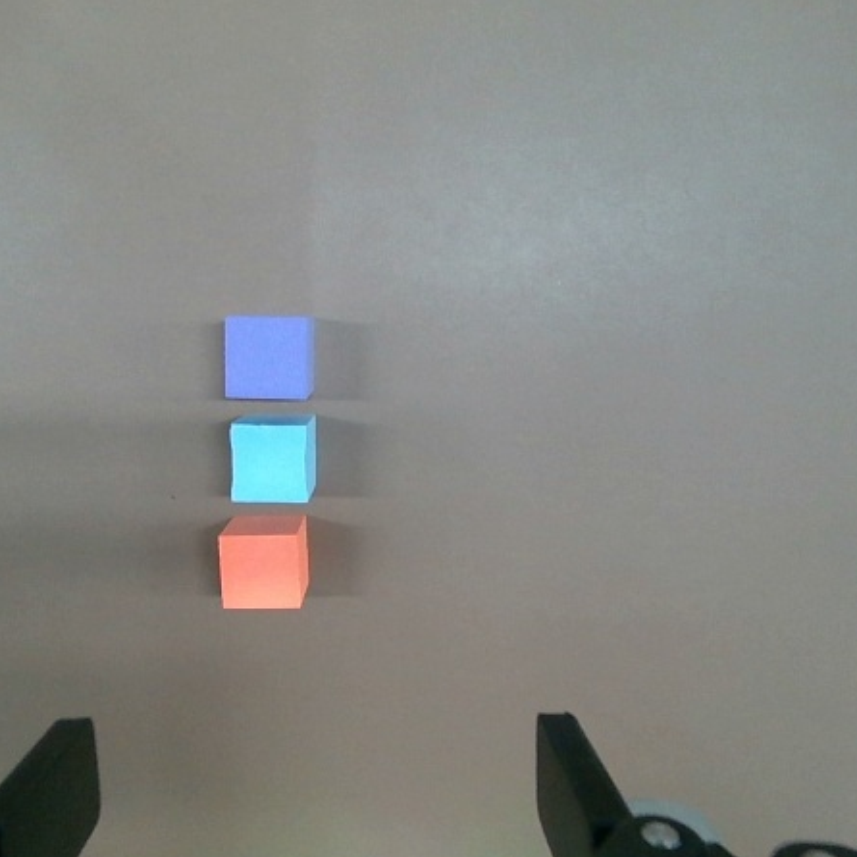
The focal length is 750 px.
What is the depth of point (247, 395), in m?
0.554
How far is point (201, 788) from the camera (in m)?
0.689
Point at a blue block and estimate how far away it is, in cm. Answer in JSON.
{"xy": [274, 445], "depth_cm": 56.8}
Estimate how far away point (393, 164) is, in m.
0.573
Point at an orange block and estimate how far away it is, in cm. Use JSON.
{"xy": [266, 565], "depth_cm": 57.6}
